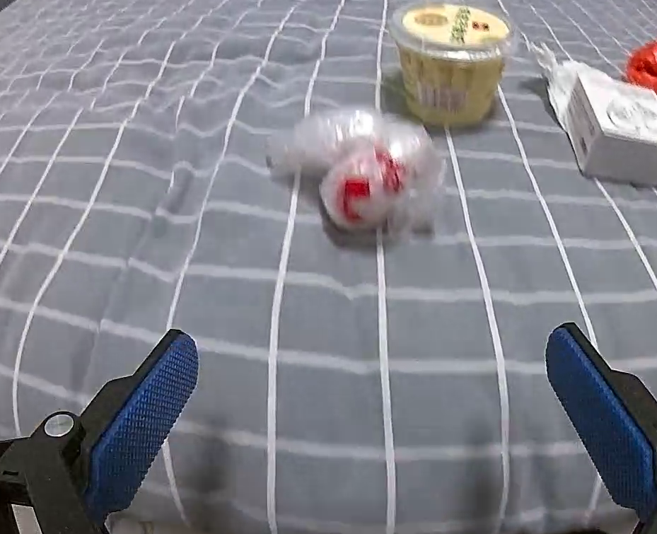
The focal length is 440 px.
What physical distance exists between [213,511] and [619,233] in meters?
0.26

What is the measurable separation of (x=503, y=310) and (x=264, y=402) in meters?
0.11

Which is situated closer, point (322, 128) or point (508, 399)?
point (508, 399)

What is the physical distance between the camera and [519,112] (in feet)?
0.94

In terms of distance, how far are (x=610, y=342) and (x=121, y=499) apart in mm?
198

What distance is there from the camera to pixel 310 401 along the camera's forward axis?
0.17m

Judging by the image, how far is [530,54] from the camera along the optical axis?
346mm

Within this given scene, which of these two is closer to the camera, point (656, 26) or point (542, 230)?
point (542, 230)

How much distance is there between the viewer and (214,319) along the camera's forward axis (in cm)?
18.9

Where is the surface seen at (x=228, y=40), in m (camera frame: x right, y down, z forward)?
(-0.097, -0.205, 0.356)

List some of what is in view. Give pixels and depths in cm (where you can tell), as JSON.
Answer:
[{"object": "yellow lidded cup", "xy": [453, 64], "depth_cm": 23.5}, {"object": "white box", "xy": [621, 124], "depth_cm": 22.1}, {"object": "grey checked bed", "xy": [91, 205], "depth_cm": 23.6}, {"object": "crumpled clear-and-red wrapper", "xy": [367, 177]}]

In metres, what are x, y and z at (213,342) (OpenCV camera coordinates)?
(-0.050, 0.033, 0.183)

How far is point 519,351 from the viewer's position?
0.17m

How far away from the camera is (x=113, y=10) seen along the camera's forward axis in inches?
18.34

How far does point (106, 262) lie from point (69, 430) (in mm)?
160

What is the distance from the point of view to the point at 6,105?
31.5 cm

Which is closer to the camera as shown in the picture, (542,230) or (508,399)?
(508,399)

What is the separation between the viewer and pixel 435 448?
0.531 ft
